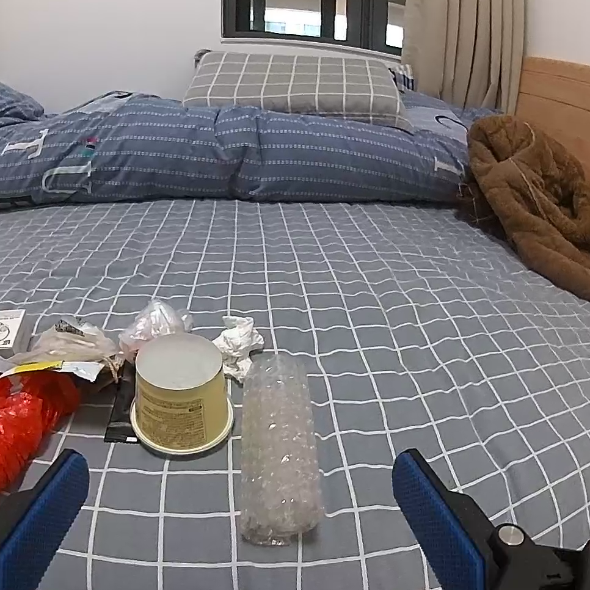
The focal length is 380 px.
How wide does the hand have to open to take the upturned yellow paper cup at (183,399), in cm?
7.1 cm
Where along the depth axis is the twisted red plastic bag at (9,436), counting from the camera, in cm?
25.1 cm
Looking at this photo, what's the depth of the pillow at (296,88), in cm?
83.6 cm
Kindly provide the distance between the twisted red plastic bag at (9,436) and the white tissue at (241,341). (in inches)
9.0 in
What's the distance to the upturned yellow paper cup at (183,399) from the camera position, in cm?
26.0 cm
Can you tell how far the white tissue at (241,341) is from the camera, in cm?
36.3 cm
